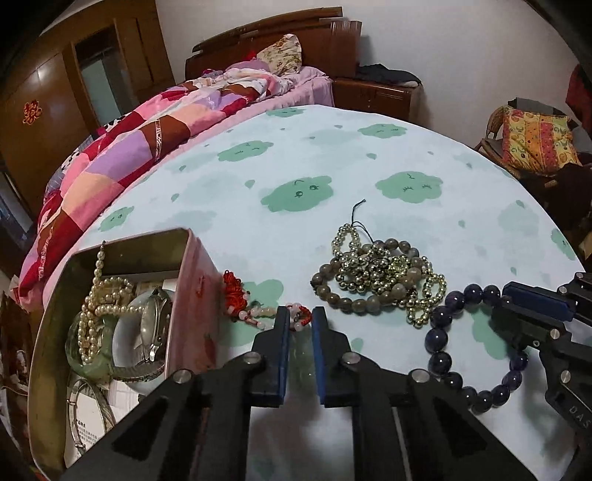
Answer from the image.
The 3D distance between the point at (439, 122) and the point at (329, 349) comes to 1865mm.
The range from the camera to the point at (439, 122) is 1243mm.
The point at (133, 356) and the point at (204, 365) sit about 67mm from each other.
